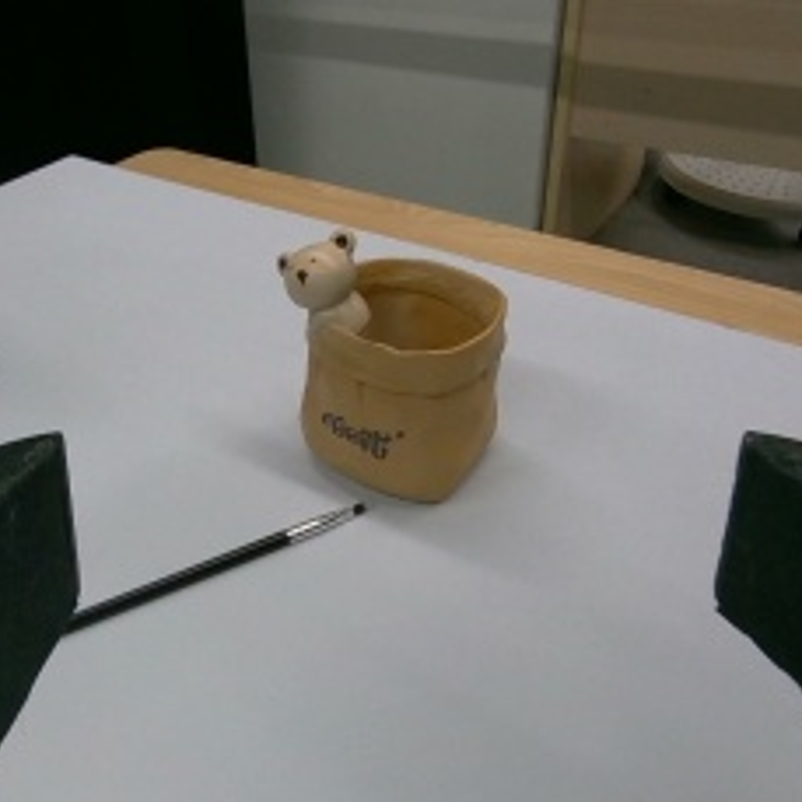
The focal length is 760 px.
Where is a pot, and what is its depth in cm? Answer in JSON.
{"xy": [401, 376], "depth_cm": 27.6}
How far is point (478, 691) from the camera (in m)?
0.249
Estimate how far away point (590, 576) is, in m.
0.283
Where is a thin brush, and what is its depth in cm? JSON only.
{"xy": [211, 565], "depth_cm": 29.4}
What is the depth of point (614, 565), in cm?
28.6
